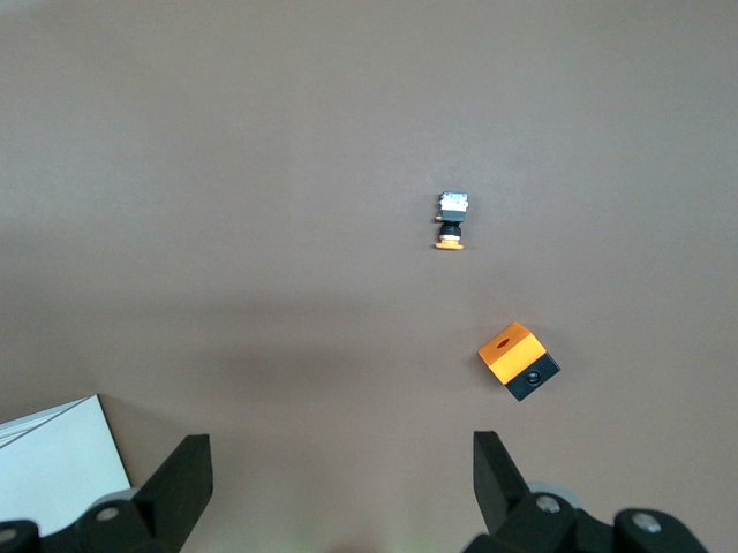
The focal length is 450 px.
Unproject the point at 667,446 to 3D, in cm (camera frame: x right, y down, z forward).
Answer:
(44.3, 25.3, 66.3)

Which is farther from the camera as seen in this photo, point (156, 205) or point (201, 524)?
point (201, 524)

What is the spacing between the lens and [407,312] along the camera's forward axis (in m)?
0.655

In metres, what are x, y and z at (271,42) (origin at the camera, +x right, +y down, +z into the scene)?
(-0.140, -0.330, 0.618)

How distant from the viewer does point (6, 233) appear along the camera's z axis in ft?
2.173

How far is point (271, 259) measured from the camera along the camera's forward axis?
2.145 feet

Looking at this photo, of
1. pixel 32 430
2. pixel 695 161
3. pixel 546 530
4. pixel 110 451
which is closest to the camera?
pixel 546 530

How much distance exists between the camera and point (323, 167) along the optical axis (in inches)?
25.04

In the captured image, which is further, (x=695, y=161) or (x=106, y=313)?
(x=106, y=313)

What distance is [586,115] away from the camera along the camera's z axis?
24.12 inches

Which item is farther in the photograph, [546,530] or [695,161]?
[695,161]

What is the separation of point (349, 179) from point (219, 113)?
20.8cm

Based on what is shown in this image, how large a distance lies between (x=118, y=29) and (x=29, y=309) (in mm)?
435

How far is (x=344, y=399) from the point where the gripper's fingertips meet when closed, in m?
0.526

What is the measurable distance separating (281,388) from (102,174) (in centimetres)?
41.3

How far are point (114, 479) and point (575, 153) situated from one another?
0.826 metres

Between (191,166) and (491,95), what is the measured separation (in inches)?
17.19

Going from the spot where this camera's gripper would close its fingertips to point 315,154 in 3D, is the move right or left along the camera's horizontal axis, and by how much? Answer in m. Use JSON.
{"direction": "left", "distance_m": 0.069}

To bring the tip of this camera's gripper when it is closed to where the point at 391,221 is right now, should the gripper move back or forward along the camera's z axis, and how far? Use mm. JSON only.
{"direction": "forward", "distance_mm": 477}

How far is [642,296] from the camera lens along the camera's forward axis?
2.095 ft

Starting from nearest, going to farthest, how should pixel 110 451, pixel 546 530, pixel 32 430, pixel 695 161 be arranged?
pixel 546 530 < pixel 32 430 < pixel 695 161 < pixel 110 451

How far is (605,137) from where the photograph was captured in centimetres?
61.5

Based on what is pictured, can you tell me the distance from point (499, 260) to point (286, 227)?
0.311 m

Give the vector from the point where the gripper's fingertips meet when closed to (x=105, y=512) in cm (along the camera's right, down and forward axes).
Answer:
(-5.3, -0.4, -5.8)

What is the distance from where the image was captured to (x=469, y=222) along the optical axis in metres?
0.636

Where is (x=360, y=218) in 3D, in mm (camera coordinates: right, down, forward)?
(-16, -86, 642)

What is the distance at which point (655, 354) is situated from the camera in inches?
25.49
